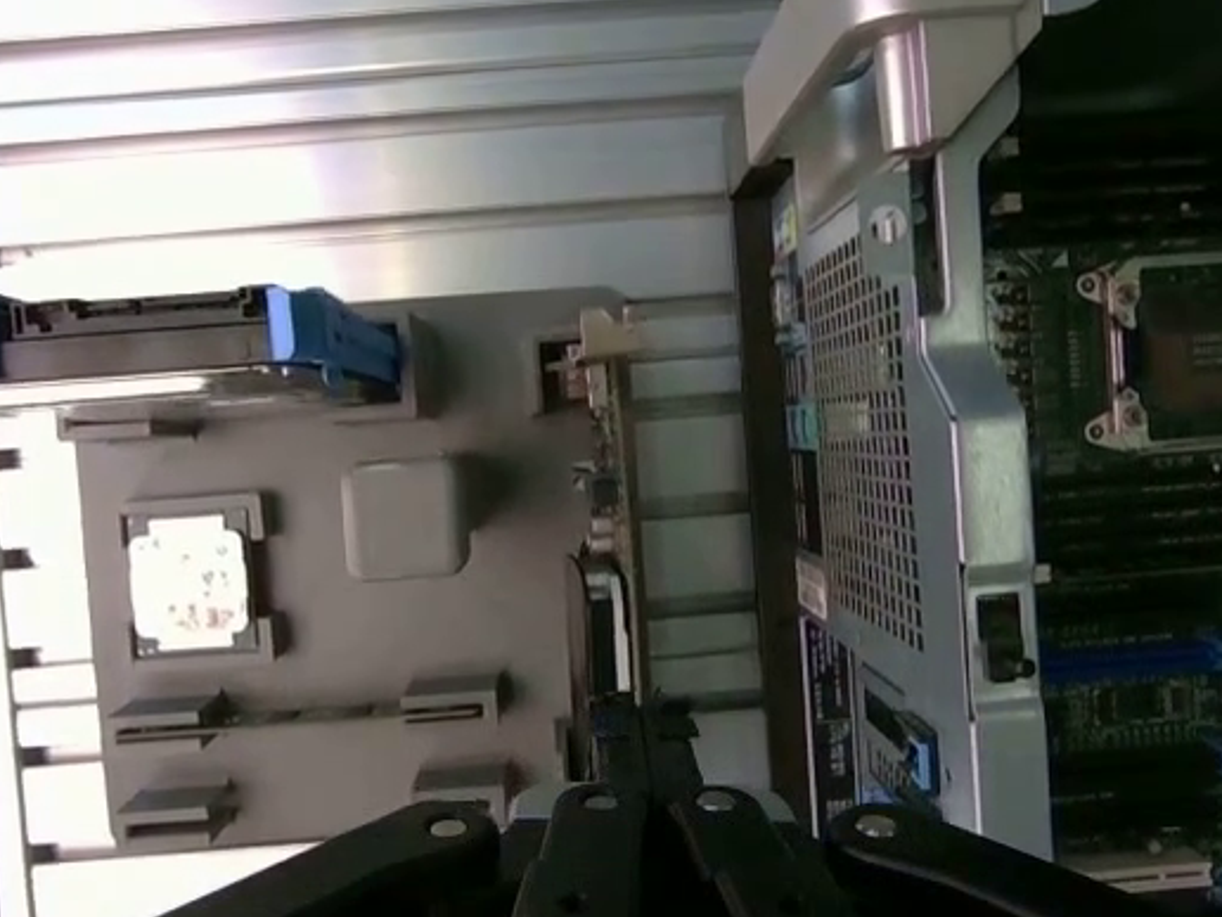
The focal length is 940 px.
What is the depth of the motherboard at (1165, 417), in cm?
36.0
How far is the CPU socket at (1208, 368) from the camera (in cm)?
35.9
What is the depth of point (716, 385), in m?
0.372
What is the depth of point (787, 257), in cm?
33.3
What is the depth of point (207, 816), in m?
0.343
